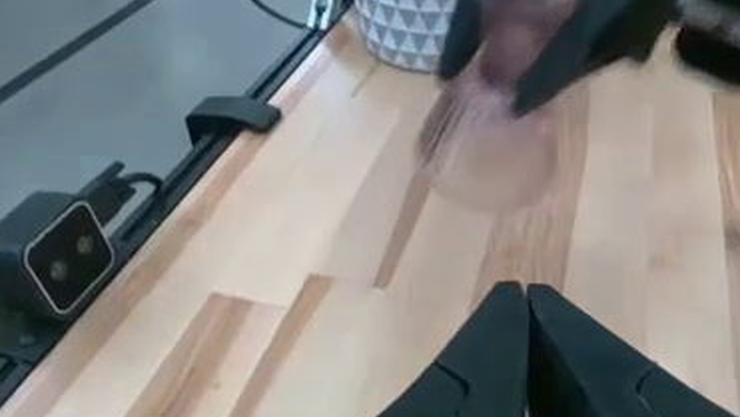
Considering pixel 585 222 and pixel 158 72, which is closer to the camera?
pixel 585 222

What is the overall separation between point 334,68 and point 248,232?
187 millimetres

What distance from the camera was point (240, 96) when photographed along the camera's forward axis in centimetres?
47.6

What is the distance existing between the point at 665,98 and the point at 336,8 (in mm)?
291

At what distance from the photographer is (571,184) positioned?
15.57 inches

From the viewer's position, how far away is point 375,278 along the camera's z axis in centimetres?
34.9

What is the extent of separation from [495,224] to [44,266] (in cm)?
22.7

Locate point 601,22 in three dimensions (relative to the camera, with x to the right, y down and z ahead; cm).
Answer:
(8.4, -6.7, 22.4)

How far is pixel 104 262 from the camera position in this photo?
34.9 cm

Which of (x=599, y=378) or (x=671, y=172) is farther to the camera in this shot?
(x=671, y=172)

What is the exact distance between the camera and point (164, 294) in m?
0.351

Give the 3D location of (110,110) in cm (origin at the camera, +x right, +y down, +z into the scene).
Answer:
(-75.8, -29.2, 204.5)

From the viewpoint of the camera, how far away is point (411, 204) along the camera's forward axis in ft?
1.284

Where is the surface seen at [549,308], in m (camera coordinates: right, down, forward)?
(0.025, 0.014, 0.088)

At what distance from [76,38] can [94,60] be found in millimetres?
199

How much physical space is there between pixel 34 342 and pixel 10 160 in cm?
175.4

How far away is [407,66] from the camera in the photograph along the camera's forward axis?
506 millimetres

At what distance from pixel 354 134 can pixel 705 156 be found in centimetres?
23.9

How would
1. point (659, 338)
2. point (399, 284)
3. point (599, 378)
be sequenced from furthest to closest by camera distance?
point (399, 284) > point (659, 338) > point (599, 378)

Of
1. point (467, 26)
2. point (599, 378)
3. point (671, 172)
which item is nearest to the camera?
point (599, 378)

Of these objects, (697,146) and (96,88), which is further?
(96,88)

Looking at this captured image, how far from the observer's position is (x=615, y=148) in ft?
1.384

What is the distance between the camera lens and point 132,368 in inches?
12.49
